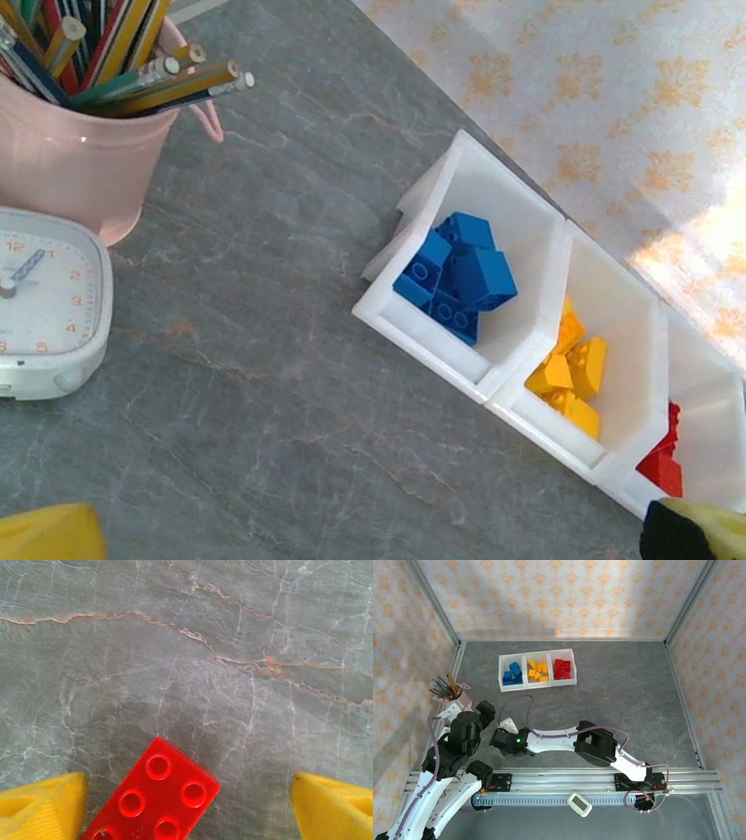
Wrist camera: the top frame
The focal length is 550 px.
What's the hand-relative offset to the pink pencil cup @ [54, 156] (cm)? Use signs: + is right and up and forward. -14.5, 3.3, 18.7
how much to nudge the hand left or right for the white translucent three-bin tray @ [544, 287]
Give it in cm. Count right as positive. 13.1
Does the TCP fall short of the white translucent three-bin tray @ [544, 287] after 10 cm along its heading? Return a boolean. True
